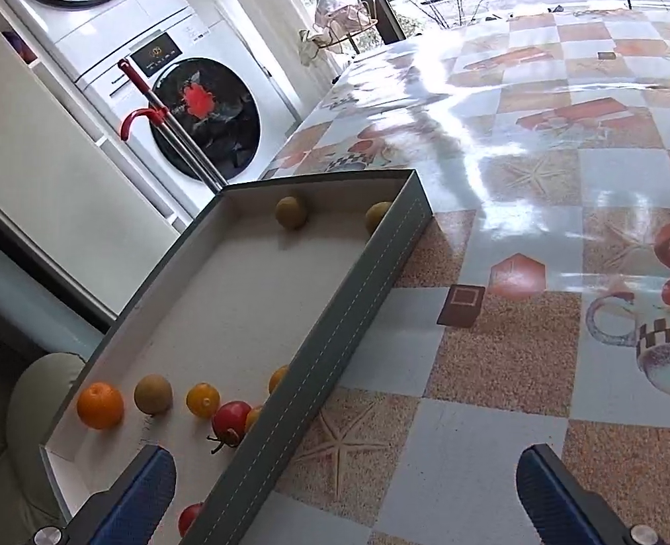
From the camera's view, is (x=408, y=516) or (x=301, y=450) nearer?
(x=408, y=516)

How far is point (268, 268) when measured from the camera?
0.30 meters

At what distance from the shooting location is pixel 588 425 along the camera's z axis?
127 millimetres

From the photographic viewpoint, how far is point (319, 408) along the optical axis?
19.4 cm

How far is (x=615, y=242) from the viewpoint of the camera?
0.17 m

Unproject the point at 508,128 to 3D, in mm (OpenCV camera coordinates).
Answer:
(133, -117, 286)

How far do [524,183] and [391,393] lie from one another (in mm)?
158

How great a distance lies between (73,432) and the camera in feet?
0.89

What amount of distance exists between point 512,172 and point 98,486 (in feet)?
1.21

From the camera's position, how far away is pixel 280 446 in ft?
0.57

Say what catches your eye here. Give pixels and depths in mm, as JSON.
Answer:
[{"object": "tray", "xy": [355, 304], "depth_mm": 203}, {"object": "greenish-brown fruit", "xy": [153, 393], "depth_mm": 234}, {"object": "small yellow-orange fruit", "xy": [204, 398], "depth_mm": 216}, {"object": "red tomato", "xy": [230, 420], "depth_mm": 189}, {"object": "patterned table", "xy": [553, 410], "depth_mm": 139}]

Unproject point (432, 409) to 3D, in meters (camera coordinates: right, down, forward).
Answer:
(0.043, 0.059, 0.166)

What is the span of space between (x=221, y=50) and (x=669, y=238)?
1.62 metres

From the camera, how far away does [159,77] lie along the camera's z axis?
1.18m

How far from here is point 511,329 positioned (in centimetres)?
17.4

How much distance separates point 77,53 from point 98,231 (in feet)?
2.22

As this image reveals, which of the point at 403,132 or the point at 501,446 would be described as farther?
the point at 403,132

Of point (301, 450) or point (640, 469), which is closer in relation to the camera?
point (640, 469)
